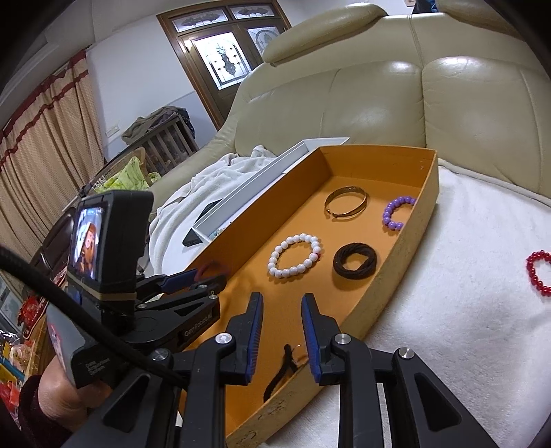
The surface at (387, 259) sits 135 millimeters from the camera.
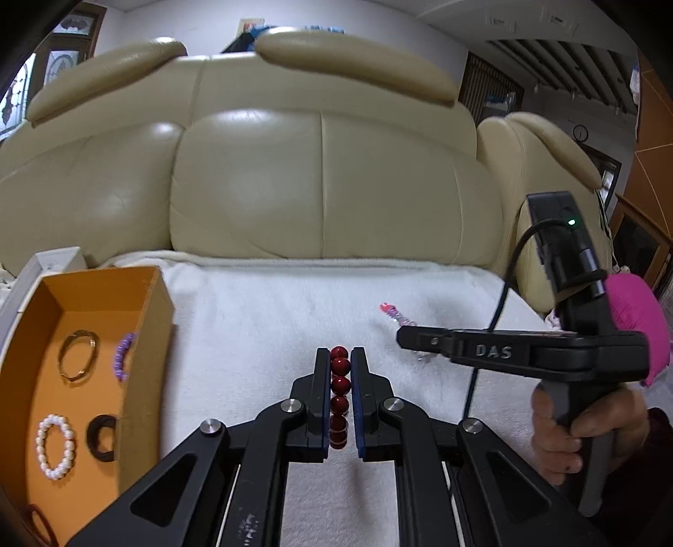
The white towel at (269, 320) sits 272 millimeters from the camera.
